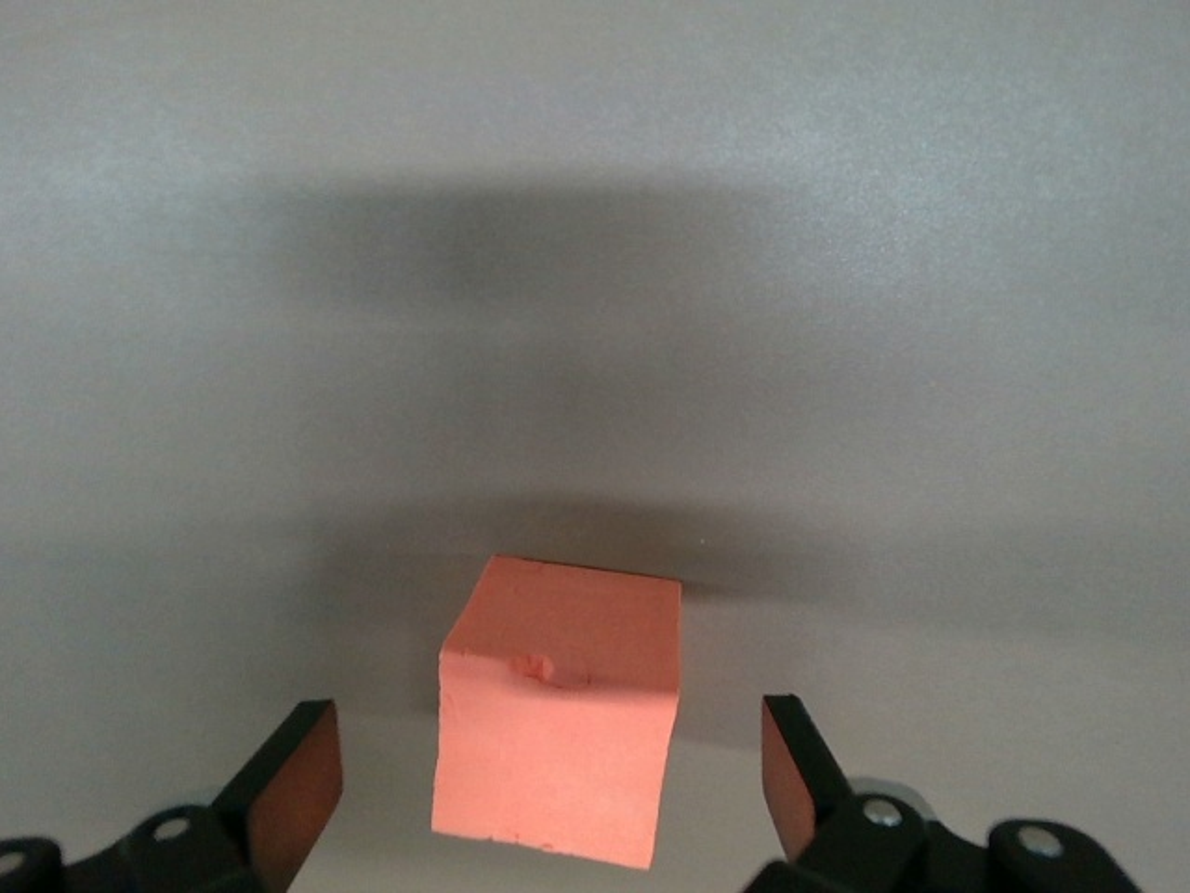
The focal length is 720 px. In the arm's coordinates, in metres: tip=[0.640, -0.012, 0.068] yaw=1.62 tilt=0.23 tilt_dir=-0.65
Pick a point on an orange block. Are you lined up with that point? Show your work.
Orange block: at (560, 668)
Where the gripper would land: (576, 635)
Error right in the image ≈ -0.002 m
Error up in the image ≈ -0.004 m
Image right, in the arm's axes = (cos(yaw), sin(yaw)) = (cos(1.62), sin(1.62)) = (-0.049, 0.999)
Image up, in the arm's axes = (-sin(yaw), cos(yaw)) = (-0.999, -0.049)
Move = error right × image right + error up × image up = -0.002 × (-0.049, 0.999) + (-0.004) × (-0.999, -0.049) = (0.004, -0.002) m
Goal = tip + move = (0.640, -0.012) + (0.004, -0.002) = (0.644, -0.014) m
Length of the move = √(0.004² + (-0.002)²) = 0.004 m
Lined up (within 0.02 m)? 0.004 < 0.02, so yes
